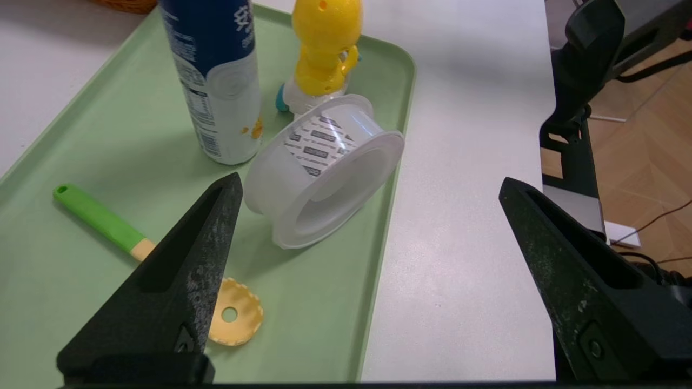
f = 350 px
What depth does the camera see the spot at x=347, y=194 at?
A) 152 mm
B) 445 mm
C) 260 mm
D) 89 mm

C

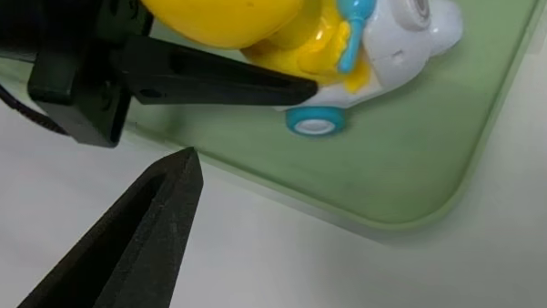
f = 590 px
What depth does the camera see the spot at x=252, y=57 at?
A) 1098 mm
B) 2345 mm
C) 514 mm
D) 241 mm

D

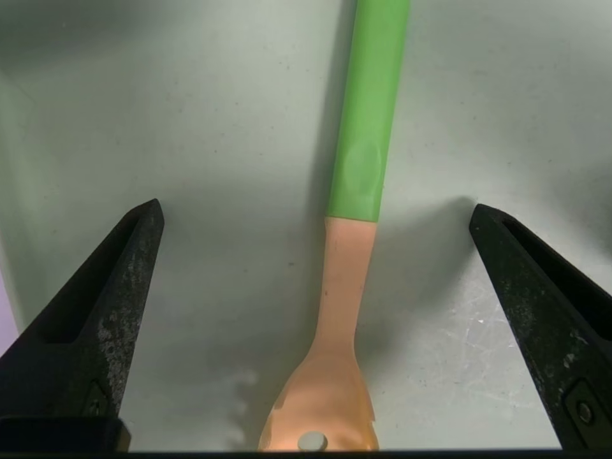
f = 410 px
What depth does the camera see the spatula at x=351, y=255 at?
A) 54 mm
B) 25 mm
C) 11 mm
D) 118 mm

D

